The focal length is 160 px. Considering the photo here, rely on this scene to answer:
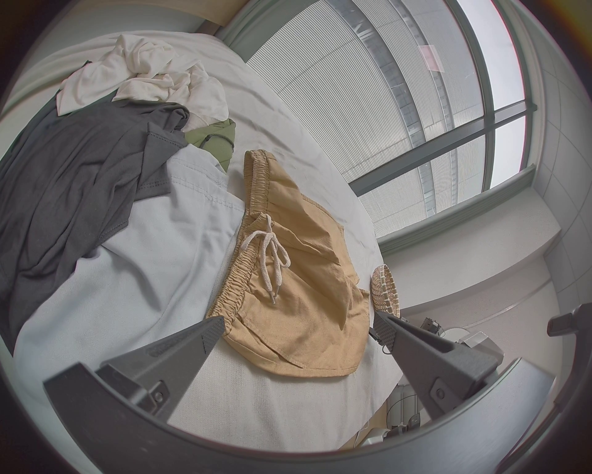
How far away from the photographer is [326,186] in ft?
2.219

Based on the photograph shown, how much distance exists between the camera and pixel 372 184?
1.304m

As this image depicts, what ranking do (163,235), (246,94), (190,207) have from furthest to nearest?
(246,94)
(190,207)
(163,235)

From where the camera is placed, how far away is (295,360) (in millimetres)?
217

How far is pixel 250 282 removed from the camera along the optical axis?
0.200m

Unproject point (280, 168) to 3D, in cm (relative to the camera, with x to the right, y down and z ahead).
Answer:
(-2.7, -12.7, 27.8)

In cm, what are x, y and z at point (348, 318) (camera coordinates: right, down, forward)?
(14.8, 22.2, 39.8)

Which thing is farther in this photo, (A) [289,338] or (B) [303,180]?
(B) [303,180]

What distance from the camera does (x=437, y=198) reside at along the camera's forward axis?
1374 millimetres

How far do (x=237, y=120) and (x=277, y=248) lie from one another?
33.7cm

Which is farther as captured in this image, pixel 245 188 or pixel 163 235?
pixel 245 188

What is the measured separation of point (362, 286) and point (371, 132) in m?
1.164

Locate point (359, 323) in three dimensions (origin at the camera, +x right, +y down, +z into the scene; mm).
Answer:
(191, 256, 424)

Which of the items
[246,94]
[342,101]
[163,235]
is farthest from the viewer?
[342,101]

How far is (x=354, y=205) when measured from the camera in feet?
3.416

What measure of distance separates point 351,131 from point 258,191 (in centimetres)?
119.1

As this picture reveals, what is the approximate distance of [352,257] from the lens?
60.2 centimetres

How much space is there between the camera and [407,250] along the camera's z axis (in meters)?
1.822

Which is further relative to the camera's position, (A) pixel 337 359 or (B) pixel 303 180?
(B) pixel 303 180

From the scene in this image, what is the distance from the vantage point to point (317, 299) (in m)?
0.311

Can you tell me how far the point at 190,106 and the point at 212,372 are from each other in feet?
1.160

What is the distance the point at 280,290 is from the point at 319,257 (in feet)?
0.339

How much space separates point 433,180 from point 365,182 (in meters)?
0.754
